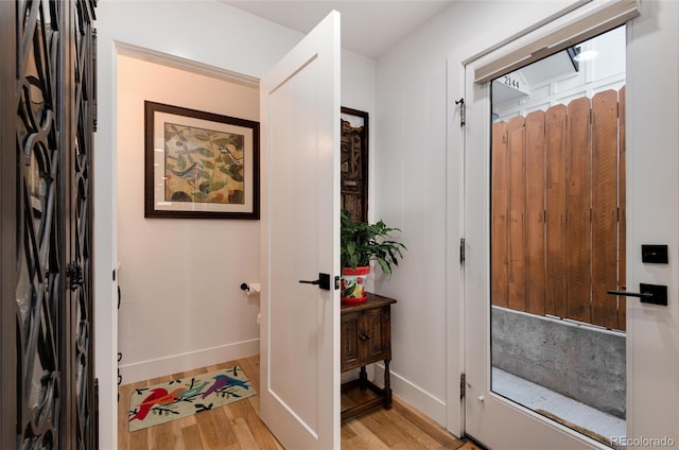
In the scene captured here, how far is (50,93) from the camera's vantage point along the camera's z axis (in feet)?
1.93

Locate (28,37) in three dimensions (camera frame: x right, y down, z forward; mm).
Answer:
(-451, -271, 453)

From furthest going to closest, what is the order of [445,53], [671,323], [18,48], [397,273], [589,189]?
[397,273] > [445,53] > [589,189] > [671,323] > [18,48]

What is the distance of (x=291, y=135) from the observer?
170cm

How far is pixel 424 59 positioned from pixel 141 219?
2381 mm

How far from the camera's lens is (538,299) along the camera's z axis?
5.16 ft

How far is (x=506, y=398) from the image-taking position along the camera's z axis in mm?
1635

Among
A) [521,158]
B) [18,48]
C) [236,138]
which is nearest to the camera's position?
[18,48]

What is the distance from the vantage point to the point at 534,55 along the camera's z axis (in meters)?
1.47

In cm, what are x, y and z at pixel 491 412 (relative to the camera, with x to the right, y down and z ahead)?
(82, 101, 168)

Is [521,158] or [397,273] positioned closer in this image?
[521,158]

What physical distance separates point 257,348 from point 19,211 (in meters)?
2.77

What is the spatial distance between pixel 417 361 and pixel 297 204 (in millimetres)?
1358

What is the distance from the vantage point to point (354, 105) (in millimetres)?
2418

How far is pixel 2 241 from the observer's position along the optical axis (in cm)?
36

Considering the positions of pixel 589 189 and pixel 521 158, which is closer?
pixel 589 189

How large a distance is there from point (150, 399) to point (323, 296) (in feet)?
5.42

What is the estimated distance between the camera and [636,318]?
1.19 meters

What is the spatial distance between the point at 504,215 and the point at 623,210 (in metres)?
0.51

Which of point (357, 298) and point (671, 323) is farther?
point (357, 298)

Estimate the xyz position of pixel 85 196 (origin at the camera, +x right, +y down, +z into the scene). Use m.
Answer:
(-0.78, -0.09, 0.96)

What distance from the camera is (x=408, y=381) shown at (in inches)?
85.7

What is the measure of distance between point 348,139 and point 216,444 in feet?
6.96
